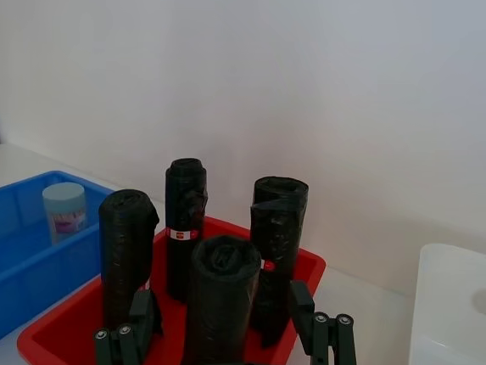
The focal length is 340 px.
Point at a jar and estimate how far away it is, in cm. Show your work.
Pixel: (64, 213)
Edge pixels: (47, 215), (85, 206)
Span in pixels = sqrt((85 - 47)**2 + (215 - 206)**2) = 39 px
Actual span ~ 4.7 cm
Depth = focal length * actual span / span in pixels = 340 * 4.7 / 39 = 41.0 cm
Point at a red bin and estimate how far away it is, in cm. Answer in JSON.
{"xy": [62, 330], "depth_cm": 26.7}
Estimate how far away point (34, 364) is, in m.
0.23
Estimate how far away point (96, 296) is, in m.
0.29
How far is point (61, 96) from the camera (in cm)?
62.1
